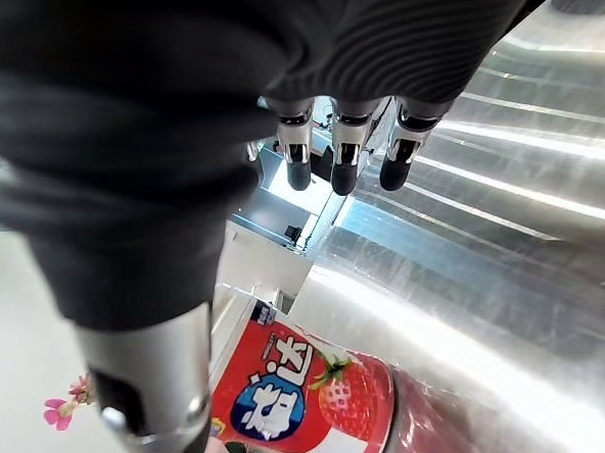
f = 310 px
The Euclidean distance from the surface at 54,79 to the surface at 128,444 measures 78 millimetres.
The z-distance from the camera to the surface at 54,79 is 41 millimetres.
The surface at 250,168 sits 63 millimetres from the camera.
